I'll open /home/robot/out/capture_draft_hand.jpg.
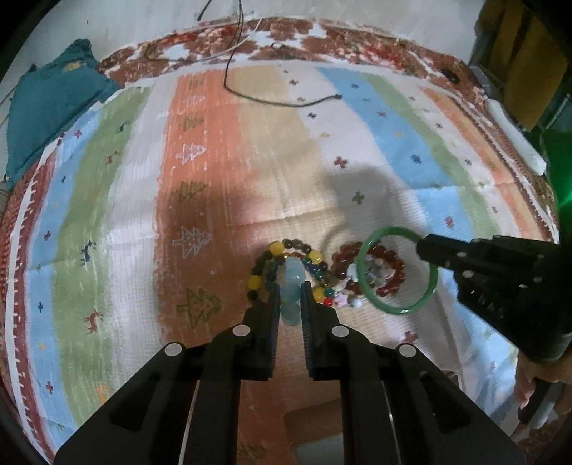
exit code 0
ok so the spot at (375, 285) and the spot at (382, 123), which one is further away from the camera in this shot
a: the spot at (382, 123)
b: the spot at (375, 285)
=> a
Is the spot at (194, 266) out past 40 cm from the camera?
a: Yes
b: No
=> b
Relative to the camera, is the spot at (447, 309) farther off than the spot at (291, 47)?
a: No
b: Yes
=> a
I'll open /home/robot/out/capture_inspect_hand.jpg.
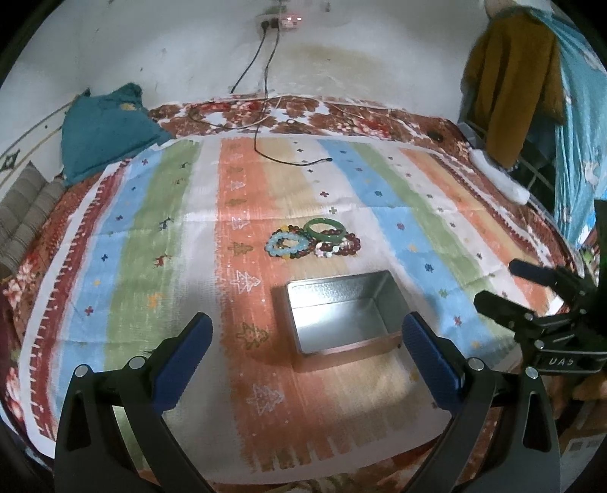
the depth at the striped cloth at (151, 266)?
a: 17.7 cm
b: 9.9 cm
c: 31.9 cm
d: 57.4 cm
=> c
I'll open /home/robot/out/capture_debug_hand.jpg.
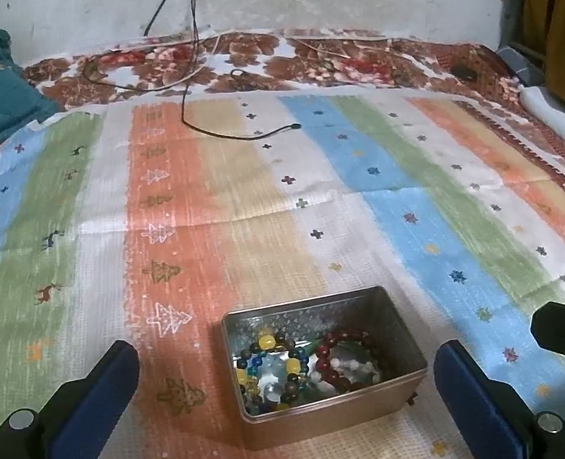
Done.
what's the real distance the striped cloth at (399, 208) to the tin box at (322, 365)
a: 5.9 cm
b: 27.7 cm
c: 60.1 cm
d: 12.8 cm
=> b
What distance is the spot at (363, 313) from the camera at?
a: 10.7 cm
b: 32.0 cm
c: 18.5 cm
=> b
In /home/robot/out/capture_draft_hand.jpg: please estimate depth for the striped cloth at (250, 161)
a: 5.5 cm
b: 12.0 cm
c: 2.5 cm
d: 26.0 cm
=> d
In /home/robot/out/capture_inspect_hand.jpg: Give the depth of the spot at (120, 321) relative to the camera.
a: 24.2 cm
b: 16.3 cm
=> a
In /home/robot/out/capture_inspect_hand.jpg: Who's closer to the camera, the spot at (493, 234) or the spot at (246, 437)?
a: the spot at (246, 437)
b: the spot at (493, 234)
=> a
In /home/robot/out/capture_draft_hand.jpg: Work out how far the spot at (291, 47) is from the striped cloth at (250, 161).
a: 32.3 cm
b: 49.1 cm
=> b
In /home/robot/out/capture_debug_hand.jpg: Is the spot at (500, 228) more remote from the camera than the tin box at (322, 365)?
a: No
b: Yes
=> b
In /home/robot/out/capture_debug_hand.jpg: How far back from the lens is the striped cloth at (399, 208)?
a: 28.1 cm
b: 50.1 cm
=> b
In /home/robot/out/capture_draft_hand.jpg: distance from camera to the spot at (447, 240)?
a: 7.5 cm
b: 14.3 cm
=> b
